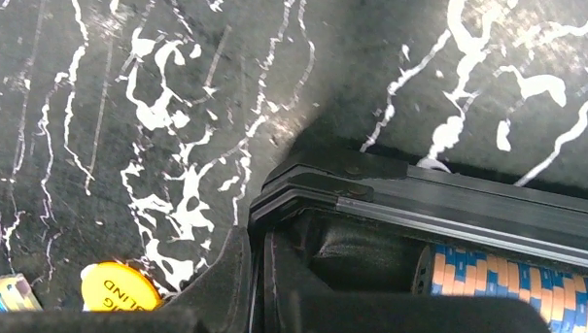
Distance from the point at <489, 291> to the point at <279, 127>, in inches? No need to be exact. 4 inches
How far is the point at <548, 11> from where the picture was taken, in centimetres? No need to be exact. 14 centimetres
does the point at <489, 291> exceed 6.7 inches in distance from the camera nope
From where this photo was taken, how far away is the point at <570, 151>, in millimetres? 158 millimetres
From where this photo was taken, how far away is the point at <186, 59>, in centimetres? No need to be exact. 17 centimetres
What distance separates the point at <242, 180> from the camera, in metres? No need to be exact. 0.19 metres
